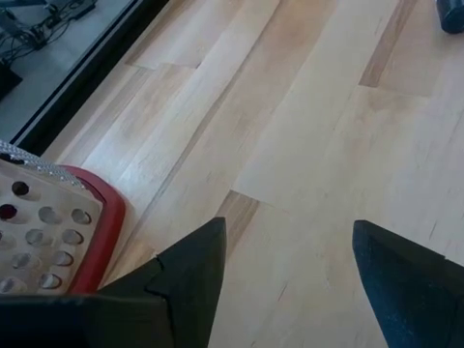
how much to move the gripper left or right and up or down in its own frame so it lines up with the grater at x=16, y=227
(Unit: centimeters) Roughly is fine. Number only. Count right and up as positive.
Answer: [-13, -2]
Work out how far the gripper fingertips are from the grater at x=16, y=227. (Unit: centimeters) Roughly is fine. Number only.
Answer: 14
